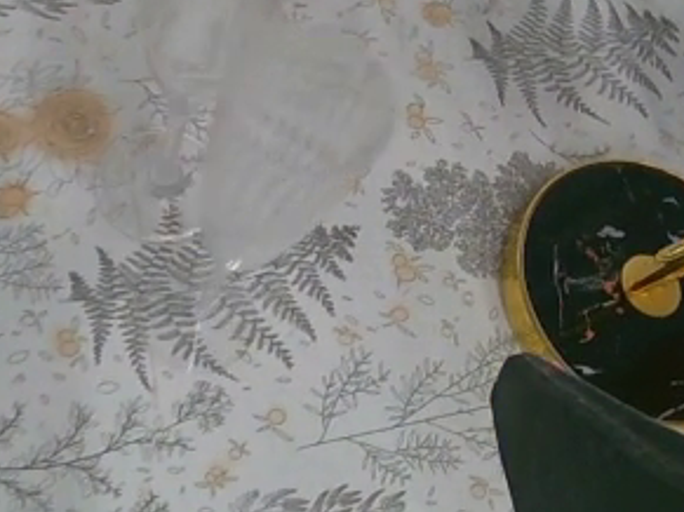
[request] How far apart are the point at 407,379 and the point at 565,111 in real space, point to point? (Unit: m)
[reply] It comes to 0.205 metres.
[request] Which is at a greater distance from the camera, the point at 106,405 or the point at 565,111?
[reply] The point at 565,111, it's more distant.
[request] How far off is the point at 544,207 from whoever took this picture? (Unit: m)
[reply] The camera is 0.515 metres from the point at 544,207.
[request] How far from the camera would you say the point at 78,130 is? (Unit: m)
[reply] Maybe 0.475 metres.
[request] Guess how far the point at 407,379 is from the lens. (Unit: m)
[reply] 0.476 metres.
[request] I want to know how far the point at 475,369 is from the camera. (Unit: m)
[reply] It's roughly 0.489 metres from the lens.
